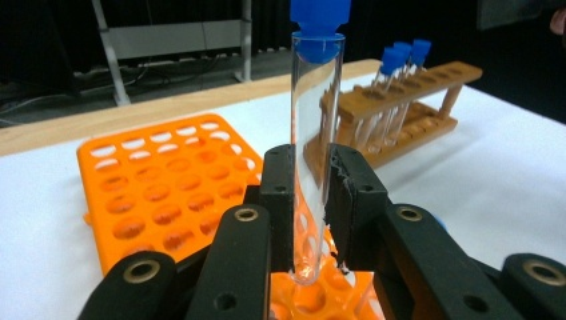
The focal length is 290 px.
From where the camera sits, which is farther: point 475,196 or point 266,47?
point 266,47

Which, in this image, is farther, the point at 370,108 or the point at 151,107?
the point at 151,107

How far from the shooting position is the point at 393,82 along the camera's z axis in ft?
0.972

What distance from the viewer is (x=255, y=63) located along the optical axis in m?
2.266

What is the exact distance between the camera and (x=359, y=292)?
15.5cm

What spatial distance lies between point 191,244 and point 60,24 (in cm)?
209.1

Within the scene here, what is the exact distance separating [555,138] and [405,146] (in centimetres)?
26.1

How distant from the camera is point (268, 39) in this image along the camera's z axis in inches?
95.24

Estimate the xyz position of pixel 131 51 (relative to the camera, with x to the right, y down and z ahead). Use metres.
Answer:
(-0.790, -0.570, 1.500)

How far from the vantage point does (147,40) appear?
59.38 inches

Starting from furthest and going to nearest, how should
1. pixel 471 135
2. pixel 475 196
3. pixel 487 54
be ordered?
pixel 487 54, pixel 471 135, pixel 475 196

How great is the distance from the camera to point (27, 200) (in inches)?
9.57

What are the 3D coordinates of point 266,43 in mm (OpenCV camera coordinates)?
(-140, -984, 2423)

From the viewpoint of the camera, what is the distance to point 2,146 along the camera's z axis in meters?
0.324

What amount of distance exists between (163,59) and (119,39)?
61.1 centimetres

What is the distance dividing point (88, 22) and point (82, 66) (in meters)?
0.276

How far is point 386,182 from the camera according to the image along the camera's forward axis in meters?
0.304

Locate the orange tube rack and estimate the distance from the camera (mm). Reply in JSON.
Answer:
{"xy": [160, 186], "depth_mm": 205}

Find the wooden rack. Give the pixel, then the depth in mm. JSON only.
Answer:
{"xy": [426, 83], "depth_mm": 305}

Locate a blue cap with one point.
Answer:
[319,16]
